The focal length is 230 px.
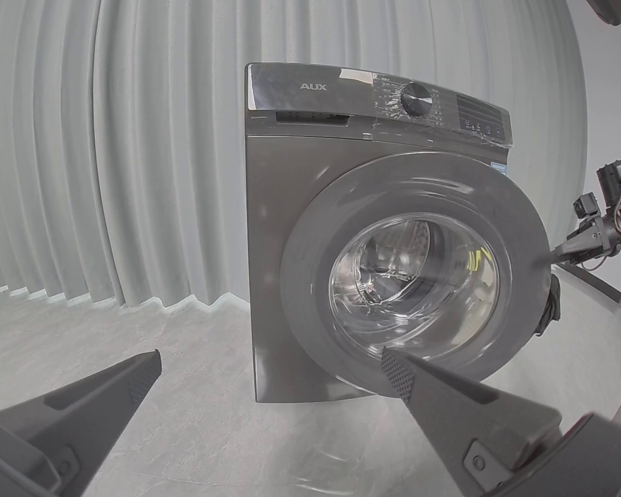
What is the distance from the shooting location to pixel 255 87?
0.31 metres

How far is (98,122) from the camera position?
57.9cm

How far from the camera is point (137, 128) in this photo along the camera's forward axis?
0.66m

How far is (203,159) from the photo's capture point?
804 millimetres

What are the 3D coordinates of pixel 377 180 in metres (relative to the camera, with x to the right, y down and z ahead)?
(0.121, -0.118, 0.402)

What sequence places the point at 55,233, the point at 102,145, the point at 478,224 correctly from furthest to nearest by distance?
the point at 55,233
the point at 102,145
the point at 478,224

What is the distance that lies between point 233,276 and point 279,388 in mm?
574

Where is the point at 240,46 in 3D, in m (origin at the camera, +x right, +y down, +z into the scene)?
(-0.222, -0.730, 0.637)

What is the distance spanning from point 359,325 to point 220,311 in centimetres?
71.8

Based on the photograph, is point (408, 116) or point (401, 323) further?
point (401, 323)

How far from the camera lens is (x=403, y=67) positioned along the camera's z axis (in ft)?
2.81

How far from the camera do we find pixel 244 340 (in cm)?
86.3

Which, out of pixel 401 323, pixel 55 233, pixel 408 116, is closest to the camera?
pixel 408 116

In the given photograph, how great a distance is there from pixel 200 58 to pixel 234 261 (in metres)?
0.85

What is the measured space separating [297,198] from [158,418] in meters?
0.72

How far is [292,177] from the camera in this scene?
384 millimetres

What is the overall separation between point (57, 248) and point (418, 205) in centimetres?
143.9

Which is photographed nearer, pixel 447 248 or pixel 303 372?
pixel 447 248

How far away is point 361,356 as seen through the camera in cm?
52.5

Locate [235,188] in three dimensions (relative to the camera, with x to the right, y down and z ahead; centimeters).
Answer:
(-29.3, -23.8, 86.8)

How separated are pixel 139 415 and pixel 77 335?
546mm

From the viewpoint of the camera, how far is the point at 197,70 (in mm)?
654

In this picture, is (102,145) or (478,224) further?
(102,145)
